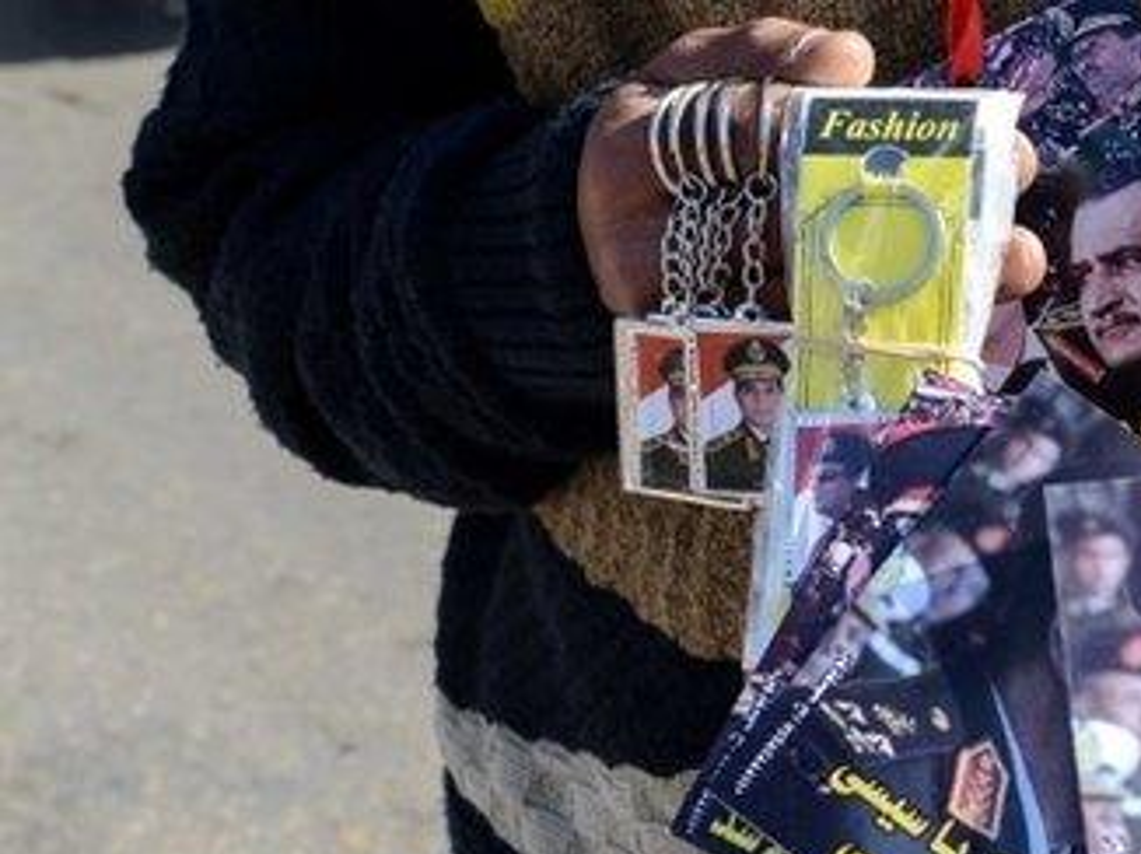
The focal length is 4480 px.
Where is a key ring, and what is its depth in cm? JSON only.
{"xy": [880, 197], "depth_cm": 117.9}
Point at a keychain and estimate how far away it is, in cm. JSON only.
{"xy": [698, 323], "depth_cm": 122.3}
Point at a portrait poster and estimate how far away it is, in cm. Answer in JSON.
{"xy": [943, 750], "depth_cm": 114.8}
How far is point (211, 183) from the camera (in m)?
1.429
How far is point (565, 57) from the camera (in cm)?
136.2
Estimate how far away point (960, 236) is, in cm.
117.8
